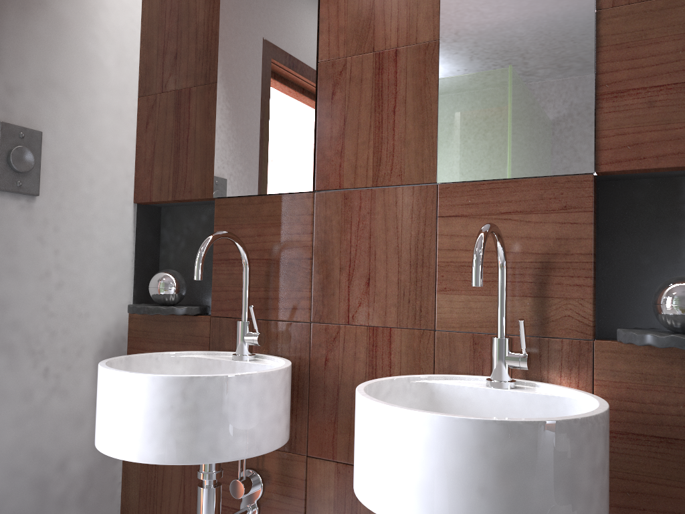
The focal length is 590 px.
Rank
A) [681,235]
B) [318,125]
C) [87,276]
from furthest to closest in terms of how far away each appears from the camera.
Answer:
1. [87,276]
2. [318,125]
3. [681,235]

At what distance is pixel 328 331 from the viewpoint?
1.40 metres

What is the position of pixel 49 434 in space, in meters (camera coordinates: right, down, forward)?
(-0.75, 0.45, 1.52)

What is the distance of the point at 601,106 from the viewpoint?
1138 mm

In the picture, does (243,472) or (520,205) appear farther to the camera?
(243,472)

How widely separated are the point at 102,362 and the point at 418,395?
674 millimetres

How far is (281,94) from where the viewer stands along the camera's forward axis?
1503 millimetres

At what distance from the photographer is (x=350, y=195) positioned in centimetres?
139

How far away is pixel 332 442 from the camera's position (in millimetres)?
1383

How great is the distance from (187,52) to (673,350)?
55.6 inches

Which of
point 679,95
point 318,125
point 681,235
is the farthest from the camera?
point 318,125

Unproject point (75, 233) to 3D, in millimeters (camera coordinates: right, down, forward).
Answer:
(-713, -62, 1583)

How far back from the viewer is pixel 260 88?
154cm

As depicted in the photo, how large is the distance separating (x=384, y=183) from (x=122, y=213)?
2.69 ft

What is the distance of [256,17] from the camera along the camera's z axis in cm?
156

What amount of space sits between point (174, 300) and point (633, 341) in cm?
113

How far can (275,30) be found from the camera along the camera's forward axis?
1.52m

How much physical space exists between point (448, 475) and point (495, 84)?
2.62 feet

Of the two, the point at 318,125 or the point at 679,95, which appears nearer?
the point at 679,95

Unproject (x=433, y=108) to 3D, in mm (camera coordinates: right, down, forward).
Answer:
(201, -327, 1304)

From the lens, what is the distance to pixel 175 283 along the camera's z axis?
1614 mm

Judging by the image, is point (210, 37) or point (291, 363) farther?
point (210, 37)

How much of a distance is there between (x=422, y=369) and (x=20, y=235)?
1.02 m
